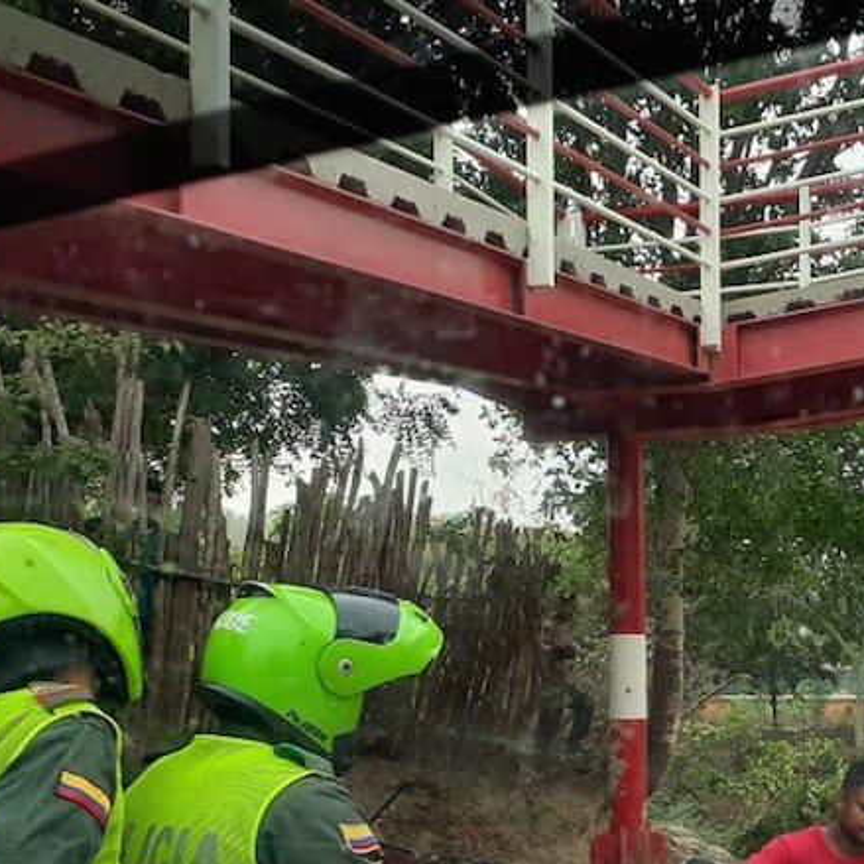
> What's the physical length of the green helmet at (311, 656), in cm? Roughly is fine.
35 centimeters
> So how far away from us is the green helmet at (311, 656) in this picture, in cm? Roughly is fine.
354 centimeters
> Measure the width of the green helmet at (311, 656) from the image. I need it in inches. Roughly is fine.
10 inches
